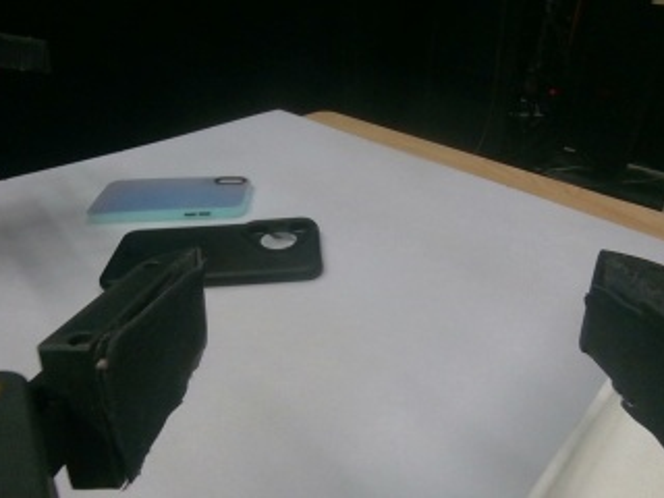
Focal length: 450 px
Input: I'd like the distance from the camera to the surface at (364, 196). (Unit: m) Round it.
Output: The surface at (364, 196) sits about 0.5 meters away.
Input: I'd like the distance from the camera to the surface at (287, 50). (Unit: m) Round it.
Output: The surface at (287, 50) sits about 1.4 meters away.
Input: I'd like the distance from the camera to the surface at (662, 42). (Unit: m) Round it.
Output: The surface at (662, 42) sits about 1.3 meters away.
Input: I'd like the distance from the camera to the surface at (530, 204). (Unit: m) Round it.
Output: The surface at (530, 204) sits about 0.4 meters away.
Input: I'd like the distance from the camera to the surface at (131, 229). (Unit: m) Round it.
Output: The surface at (131, 229) sits about 0.4 meters away.
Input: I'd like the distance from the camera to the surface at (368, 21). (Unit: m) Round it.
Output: The surface at (368, 21) sits about 1.5 meters away.
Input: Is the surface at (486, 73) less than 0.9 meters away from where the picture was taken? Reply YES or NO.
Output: NO
